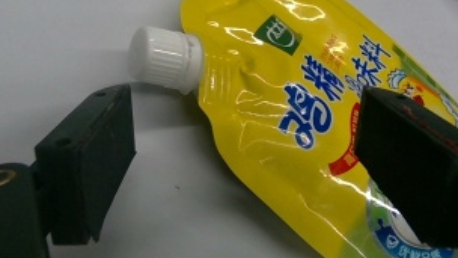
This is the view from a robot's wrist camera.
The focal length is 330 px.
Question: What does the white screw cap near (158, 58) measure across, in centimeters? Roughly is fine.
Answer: 3 centimeters or so.

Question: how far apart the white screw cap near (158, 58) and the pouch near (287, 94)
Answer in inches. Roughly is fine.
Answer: About 2 inches, straight-line.

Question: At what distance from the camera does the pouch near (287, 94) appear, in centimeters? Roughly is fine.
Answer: About 13 centimeters.

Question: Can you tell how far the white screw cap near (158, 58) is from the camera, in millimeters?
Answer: Roughly 121 millimeters.

